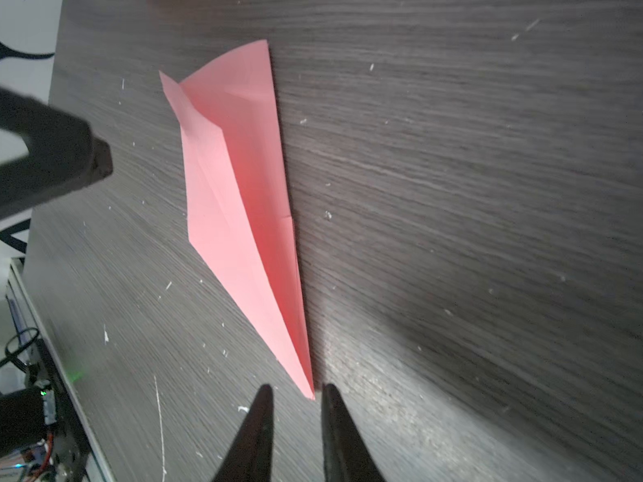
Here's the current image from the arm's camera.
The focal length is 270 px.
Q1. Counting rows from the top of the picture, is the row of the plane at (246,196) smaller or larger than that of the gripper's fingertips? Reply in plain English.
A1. The row number is smaller for the plane at (246,196).

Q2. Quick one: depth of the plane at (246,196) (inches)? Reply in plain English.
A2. The distance between the lens and the plane at (246,196) is 6.6in.

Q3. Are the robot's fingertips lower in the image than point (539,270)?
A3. Yes.

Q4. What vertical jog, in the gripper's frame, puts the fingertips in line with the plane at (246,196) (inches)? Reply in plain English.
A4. In the wrist camera image, the vertical offset of the plane at (246,196) from the gripper's pointing line is 1.4in up.

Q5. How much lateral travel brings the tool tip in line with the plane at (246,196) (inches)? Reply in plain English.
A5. Compared with the fingertips, the plane at (246,196) sits off to the side by 1.2in to the left.

